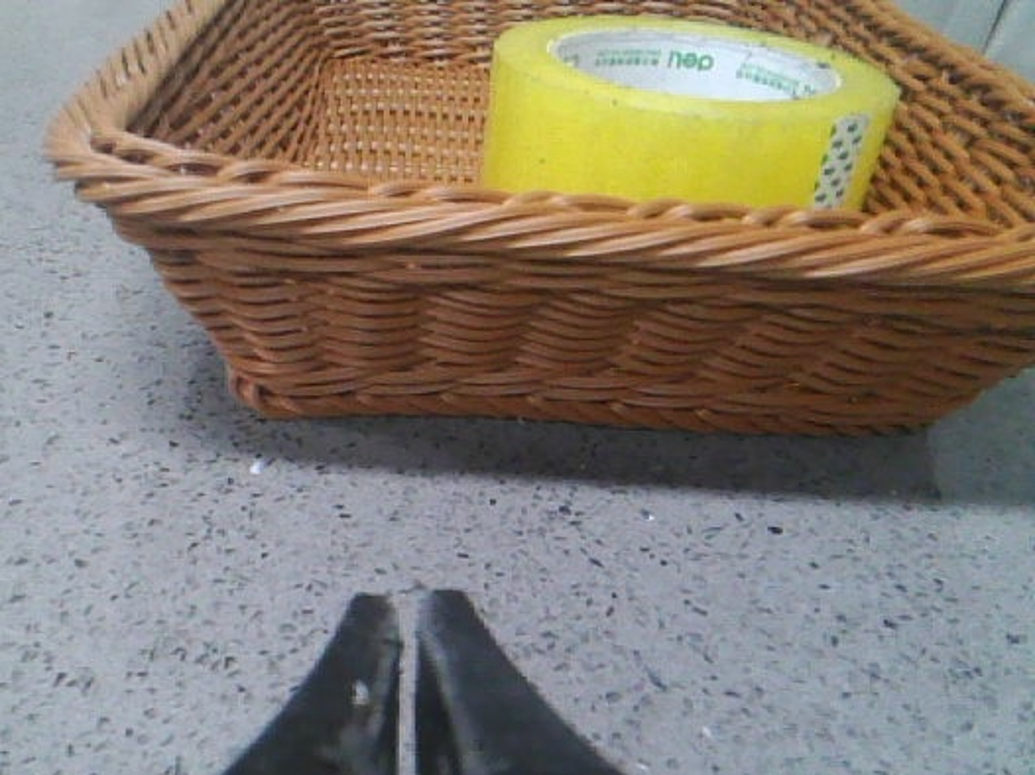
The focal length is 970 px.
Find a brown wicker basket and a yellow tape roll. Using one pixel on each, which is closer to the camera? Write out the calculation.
Brown wicker basket: at (563, 296), depth ≈ 18.8 cm
Yellow tape roll: at (671, 111), depth ≈ 23.6 cm
Compare the depths: 18.8 < 23.6
Closer: brown wicker basket
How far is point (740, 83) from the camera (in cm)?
30.6
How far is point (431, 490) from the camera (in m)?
0.214
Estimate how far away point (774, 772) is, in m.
0.161
